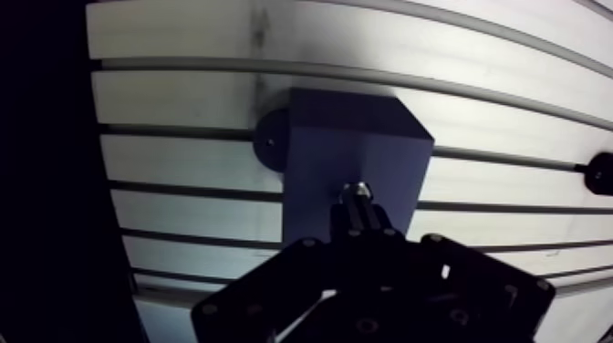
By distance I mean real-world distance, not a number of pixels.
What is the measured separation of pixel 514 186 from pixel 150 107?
306 millimetres

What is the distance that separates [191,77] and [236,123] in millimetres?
45

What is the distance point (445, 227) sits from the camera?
0.951 ft

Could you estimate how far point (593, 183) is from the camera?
256 mm

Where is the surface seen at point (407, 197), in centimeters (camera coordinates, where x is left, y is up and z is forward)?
(-6.3, -1.2, 18.7)

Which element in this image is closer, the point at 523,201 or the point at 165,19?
the point at 165,19

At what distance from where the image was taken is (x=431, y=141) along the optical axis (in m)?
0.17

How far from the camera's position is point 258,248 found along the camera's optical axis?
0.30 meters

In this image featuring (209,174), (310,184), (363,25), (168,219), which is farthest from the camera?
(168,219)

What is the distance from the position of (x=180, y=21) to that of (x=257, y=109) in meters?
0.08

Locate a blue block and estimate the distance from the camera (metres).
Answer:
[356, 155], 0.174 metres

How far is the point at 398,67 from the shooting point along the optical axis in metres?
0.22

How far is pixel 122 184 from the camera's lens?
0.883 ft

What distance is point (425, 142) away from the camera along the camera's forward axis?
0.17 metres

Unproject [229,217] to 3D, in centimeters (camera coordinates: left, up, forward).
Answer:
(5.1, -3.4, 27.9)

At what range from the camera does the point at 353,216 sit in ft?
0.50

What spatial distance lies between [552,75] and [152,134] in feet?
1.04

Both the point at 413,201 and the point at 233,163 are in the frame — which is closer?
the point at 413,201

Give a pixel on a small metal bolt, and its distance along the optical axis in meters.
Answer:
[358, 192], 0.176 meters
